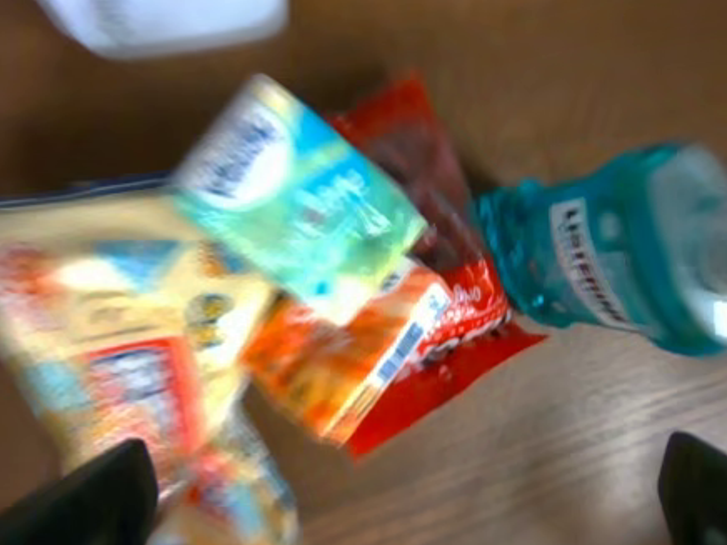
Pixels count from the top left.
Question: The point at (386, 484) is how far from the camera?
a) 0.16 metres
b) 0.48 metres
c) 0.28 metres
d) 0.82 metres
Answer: c

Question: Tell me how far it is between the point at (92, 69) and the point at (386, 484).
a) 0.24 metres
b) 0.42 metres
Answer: a

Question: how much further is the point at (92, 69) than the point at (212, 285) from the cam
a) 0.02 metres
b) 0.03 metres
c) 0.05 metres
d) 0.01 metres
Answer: c

